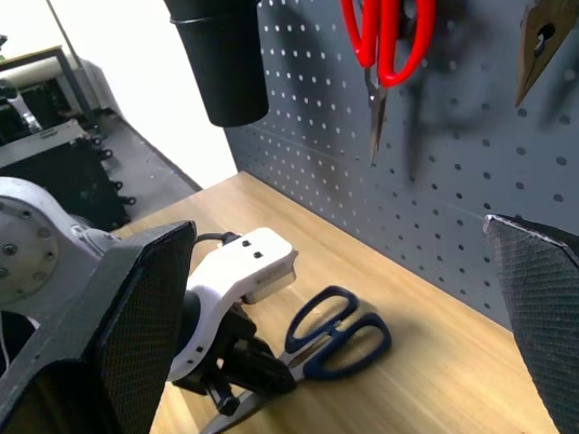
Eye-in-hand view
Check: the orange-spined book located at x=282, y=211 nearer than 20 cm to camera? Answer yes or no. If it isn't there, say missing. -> missing
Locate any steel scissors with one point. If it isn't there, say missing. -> x=335, y=330
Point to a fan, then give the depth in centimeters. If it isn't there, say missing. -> missing
